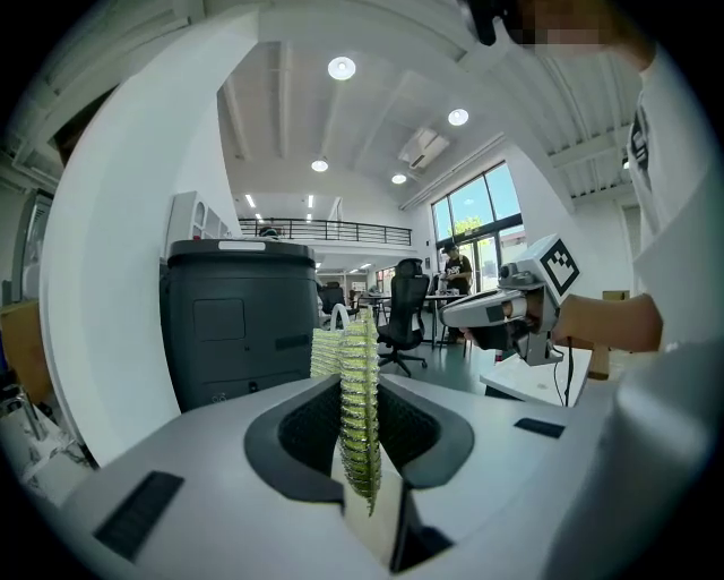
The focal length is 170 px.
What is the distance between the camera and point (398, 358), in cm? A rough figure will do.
Around 167 cm
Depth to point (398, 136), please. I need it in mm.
Around 3767 mm
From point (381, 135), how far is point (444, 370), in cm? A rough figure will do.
Around 563 cm
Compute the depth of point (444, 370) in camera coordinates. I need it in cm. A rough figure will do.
Around 163 cm
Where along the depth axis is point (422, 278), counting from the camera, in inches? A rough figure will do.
Around 59 in
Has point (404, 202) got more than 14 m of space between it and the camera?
No
